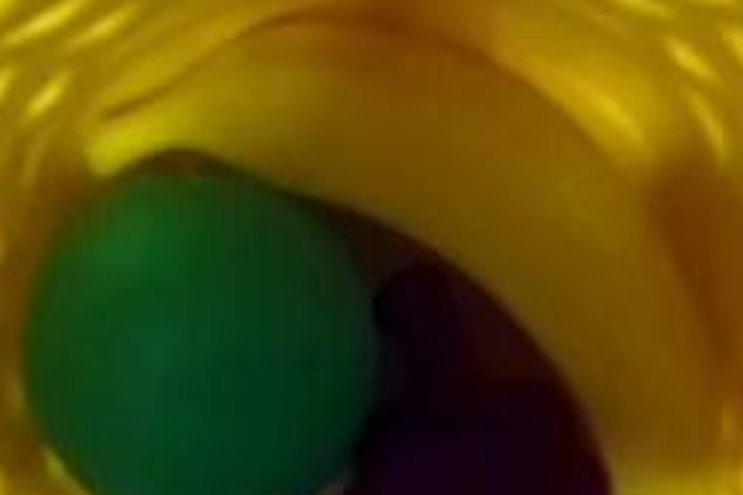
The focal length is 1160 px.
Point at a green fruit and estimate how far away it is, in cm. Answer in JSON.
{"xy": [199, 339], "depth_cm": 16.7}
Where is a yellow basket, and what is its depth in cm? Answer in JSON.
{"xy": [531, 48], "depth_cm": 19.8}
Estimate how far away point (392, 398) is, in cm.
19.4
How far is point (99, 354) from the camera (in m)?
0.168
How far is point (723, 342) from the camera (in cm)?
21.9
